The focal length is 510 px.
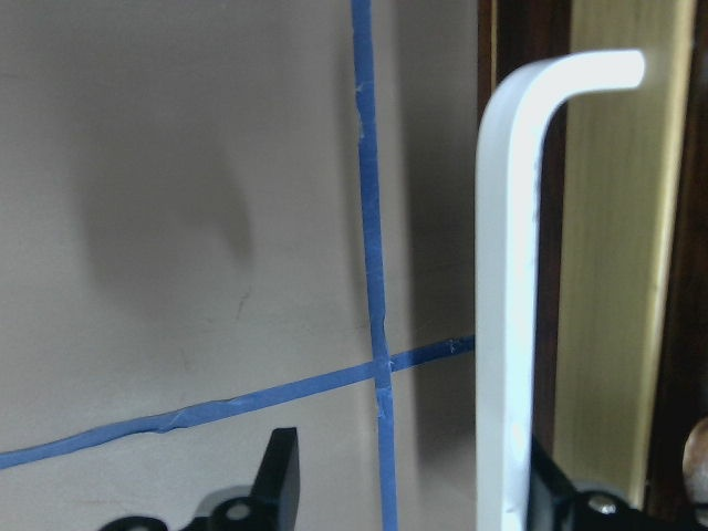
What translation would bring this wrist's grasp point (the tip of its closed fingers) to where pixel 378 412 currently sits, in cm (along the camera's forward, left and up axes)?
(13.2, 0.0, -2.5)

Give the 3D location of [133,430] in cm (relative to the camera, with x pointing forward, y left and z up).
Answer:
(24.0, 10.5, -7.6)

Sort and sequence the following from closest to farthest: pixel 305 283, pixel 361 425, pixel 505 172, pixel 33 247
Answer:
pixel 505 172 → pixel 33 247 → pixel 305 283 → pixel 361 425

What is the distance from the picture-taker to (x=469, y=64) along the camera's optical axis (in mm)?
265

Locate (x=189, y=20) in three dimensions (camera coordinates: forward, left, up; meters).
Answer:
(0.210, 0.069, 0.102)

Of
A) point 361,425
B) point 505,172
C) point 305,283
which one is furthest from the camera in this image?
point 361,425

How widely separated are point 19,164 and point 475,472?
0.301 metres

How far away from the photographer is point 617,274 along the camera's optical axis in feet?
0.418

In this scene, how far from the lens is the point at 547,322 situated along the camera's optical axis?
0.150 metres

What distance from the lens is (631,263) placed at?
0.124m

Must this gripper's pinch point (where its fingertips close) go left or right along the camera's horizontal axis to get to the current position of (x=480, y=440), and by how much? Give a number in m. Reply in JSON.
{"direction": "right", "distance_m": 0.019}

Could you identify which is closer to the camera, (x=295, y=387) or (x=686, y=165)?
(x=686, y=165)

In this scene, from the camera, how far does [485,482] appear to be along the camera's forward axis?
132 millimetres

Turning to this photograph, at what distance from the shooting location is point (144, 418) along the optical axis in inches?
9.48

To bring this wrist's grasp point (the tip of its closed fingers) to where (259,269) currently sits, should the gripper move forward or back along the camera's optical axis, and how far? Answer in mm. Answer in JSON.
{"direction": "forward", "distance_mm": 86}

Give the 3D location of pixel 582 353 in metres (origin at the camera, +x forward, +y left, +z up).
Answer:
(0.140, -0.062, -0.023)

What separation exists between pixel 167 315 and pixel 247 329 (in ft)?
0.123

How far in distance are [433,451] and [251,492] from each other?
0.218 m

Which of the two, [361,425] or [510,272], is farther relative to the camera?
[361,425]

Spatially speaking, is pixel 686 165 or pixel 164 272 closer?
pixel 686 165

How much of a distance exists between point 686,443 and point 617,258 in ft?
0.158

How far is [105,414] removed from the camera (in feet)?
0.766

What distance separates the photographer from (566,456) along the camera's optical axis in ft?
0.494

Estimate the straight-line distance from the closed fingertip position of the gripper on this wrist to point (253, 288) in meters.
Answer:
0.117

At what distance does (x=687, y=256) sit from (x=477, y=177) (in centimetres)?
5.3

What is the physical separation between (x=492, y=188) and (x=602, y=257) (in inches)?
1.65

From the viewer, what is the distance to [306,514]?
0.289 m
